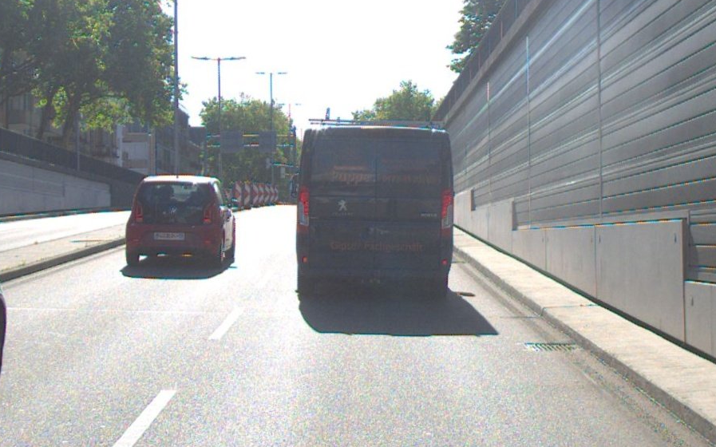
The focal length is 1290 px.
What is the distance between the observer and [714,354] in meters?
10.3

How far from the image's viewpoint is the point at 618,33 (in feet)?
45.8

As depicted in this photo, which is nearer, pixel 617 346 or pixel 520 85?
pixel 617 346

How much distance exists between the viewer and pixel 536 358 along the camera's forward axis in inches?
447

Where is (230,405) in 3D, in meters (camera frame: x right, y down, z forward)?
(-0.88, 1.20, 9.00)

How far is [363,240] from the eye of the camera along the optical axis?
16102 mm

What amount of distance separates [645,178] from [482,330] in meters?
2.29

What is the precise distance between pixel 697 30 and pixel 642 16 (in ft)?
7.27

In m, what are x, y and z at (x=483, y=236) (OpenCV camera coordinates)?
(2.74, 0.27, 28.09)

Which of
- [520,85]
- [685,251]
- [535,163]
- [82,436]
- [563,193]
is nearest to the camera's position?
[82,436]

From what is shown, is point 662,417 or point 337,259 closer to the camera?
point 662,417

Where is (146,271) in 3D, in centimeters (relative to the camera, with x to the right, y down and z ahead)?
(-338, 74, 2070)

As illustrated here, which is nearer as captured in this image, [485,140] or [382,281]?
[382,281]

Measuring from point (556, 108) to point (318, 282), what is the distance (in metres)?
4.32

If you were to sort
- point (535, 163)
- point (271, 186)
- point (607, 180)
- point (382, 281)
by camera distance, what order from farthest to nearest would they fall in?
point (271, 186), point (535, 163), point (382, 281), point (607, 180)

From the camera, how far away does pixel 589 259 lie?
15.5m

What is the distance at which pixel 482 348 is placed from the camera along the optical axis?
39.5 feet

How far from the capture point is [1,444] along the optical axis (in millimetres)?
7600

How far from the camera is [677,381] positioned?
30.7 feet

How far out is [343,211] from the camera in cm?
1605

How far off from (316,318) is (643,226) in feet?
12.8

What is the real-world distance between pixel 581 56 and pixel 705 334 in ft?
21.1

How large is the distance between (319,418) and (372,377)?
69.5 inches
